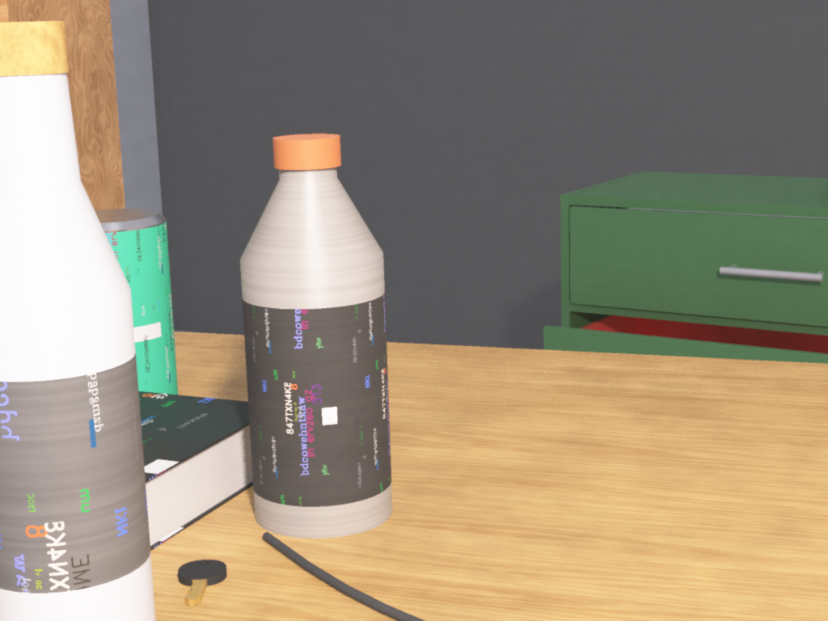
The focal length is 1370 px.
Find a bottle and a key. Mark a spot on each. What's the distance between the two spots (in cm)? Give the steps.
Bottle: at (316, 352), depth ≈ 60.1 cm
Key: at (200, 577), depth ≈ 57.0 cm
Offset in the image plane ≈ 10.3 cm
Depth offset = 60.1 - 57.0 = 3.1 cm
Total distance = sqrt(offset in the image plane^2 + depth offset^2) = sqrt(10.3^2 + 3.1^2) = 10.8 cm
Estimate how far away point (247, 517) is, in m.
0.648
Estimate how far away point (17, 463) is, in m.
0.460
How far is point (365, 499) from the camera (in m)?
0.623
